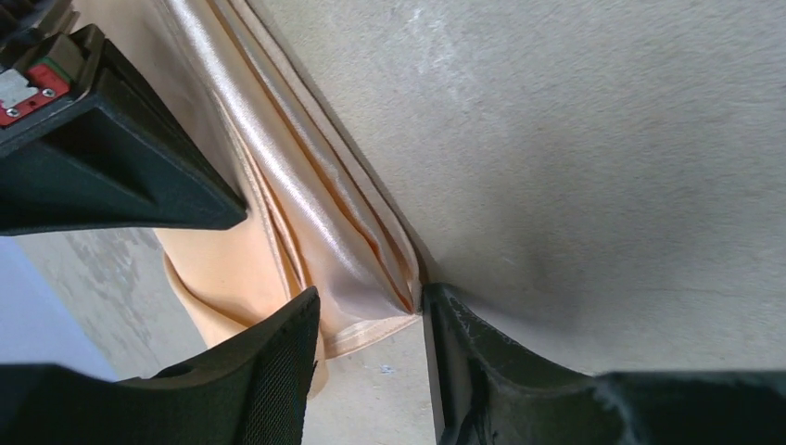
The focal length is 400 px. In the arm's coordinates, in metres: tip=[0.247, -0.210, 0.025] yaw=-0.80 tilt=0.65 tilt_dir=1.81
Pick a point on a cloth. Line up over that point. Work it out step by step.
Cloth: at (320, 236)
Spot straight below the gripper: (378, 293)
Gap right in the picture ≈ -0.024 m
Gap up in the picture ≈ 0.017 m
Picture right, in the arm's axes = (cos(yaw), sin(yaw)) = (cos(-0.80), sin(-0.80)) = (0.697, -0.717)
Picture up, in the arm's axes = (-sin(yaw), cos(yaw)) = (0.717, 0.697)
Move = gap right × picture right + gap up × picture up = -0.024 × (0.697, -0.717) + 0.017 × (0.717, 0.697) = (-0.005, 0.029) m
New position = tip + move = (0.247, -0.210) + (-0.005, 0.029) = (0.242, -0.181) m
Distance to move = √((-0.005)² + 0.029²) = 0.029 m
Already lined up (within 0.02 m)? 0.029 ≥ 0.02, so no
